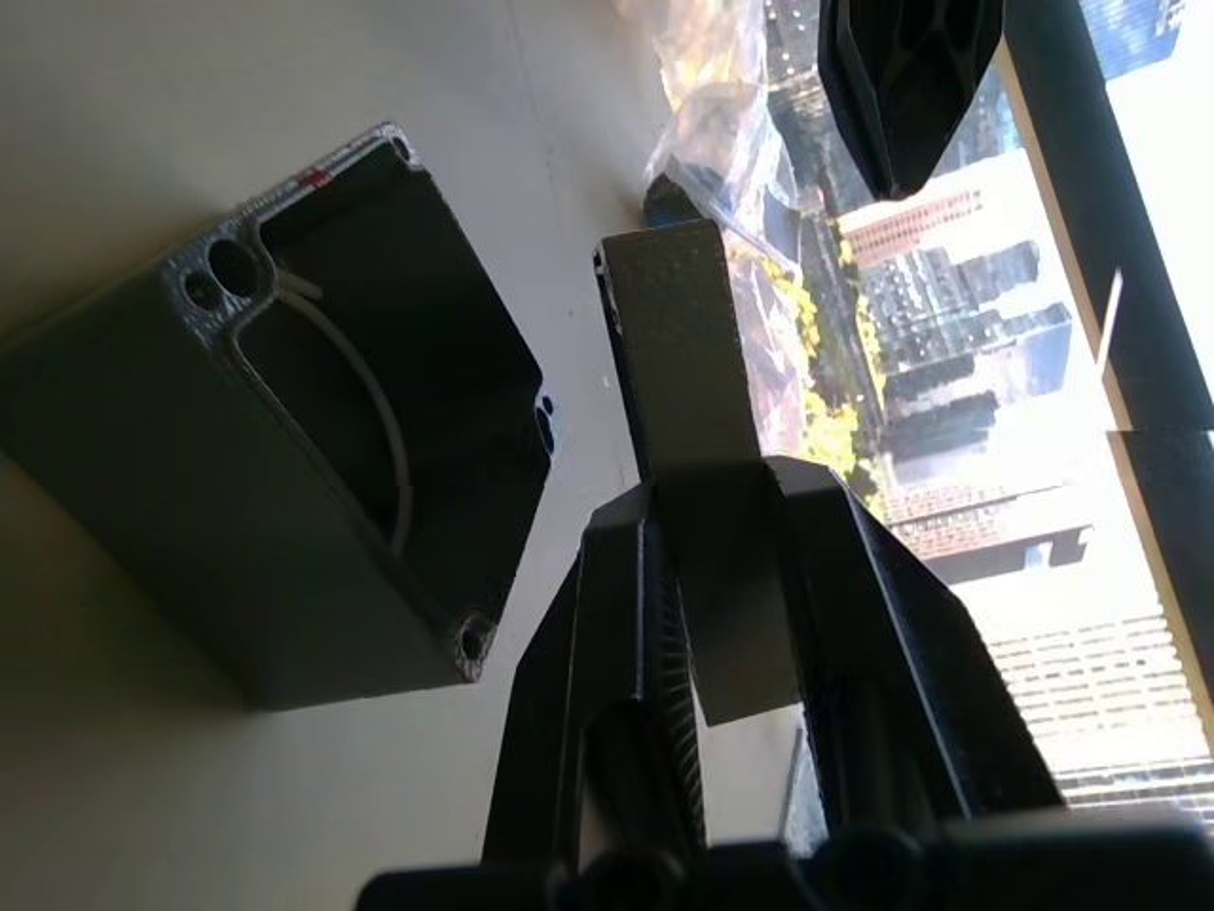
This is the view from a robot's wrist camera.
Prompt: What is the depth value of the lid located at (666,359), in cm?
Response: 9.4 cm

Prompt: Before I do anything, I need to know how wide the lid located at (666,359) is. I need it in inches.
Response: 0.6 in

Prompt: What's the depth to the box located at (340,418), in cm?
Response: 14.8 cm

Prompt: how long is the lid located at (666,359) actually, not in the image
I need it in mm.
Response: 65 mm

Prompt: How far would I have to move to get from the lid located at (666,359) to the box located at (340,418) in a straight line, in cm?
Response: 8.1 cm

